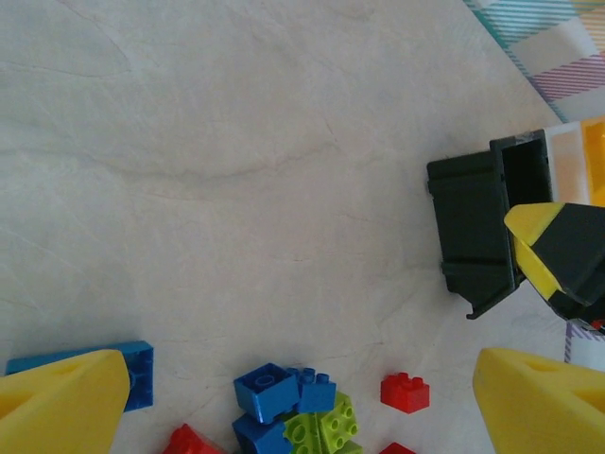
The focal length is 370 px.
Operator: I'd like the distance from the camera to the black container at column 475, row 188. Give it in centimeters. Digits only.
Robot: 35.0
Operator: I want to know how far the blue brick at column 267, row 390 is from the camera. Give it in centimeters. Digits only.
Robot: 23.4
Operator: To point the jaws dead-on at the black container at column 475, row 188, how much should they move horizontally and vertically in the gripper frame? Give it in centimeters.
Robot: 17.0 right, 4.8 down
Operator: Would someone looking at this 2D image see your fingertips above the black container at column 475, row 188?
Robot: no
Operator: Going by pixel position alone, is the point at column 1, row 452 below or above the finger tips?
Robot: below
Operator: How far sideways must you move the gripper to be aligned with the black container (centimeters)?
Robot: 17.0 right
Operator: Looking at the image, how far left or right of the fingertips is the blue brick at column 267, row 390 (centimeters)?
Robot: 1.9 left
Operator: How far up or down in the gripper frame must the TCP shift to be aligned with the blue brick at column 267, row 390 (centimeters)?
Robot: 12.2 down
